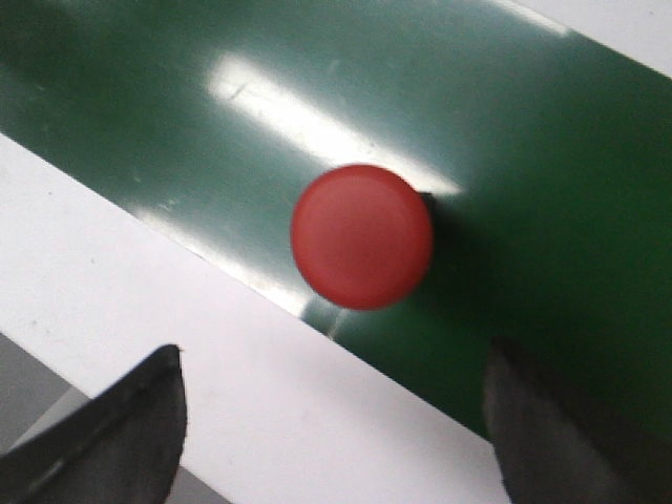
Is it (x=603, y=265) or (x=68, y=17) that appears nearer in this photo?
(x=603, y=265)

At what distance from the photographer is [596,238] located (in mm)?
194

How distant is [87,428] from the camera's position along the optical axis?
79 mm

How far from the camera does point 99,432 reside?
0.079 m

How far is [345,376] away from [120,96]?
7.17 inches

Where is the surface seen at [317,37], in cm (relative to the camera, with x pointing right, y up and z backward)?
(-0.6, 8.3, -21.3)

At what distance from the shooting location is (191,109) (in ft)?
0.739

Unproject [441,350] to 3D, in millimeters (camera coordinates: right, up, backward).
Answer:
(44, -44, -207)

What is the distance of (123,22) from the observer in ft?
0.754

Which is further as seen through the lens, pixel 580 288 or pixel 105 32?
pixel 105 32

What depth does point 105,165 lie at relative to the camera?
0.768ft

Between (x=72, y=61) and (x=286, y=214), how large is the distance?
0.397 feet

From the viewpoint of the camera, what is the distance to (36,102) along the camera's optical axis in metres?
0.240

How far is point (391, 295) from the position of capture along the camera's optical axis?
12.5 cm

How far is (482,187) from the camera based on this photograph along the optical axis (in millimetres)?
201

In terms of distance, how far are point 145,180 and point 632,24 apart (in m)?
0.241

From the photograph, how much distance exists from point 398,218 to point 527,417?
0.167 feet

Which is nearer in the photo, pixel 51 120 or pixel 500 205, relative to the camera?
pixel 500 205

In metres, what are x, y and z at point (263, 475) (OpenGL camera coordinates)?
(-0.040, -0.136, -0.300)

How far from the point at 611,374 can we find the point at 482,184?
86 mm
